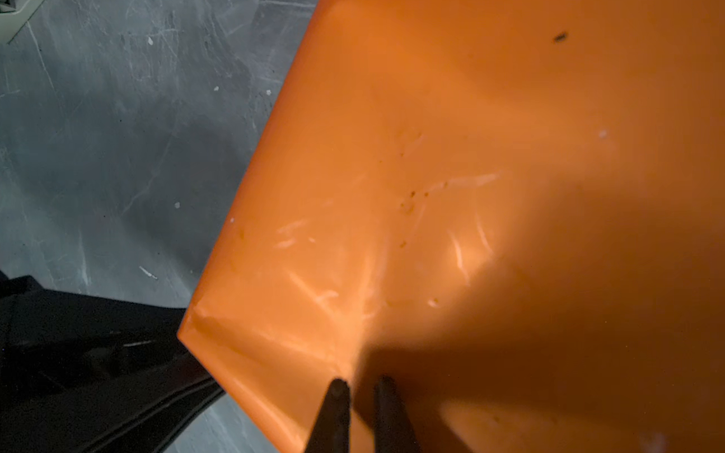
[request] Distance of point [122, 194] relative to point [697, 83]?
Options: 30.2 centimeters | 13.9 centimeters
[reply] 30.2 centimeters
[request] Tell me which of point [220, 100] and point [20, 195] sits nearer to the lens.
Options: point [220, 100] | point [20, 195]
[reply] point [220, 100]
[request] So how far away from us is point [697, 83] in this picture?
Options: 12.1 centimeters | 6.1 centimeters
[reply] 6.1 centimeters
